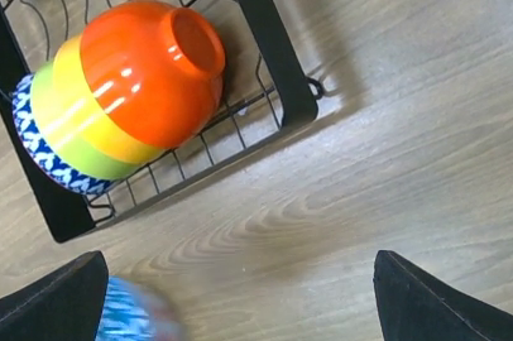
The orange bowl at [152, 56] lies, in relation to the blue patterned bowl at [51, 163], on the right side of it in the image.
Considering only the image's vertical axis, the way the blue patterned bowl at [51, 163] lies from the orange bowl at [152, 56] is down.
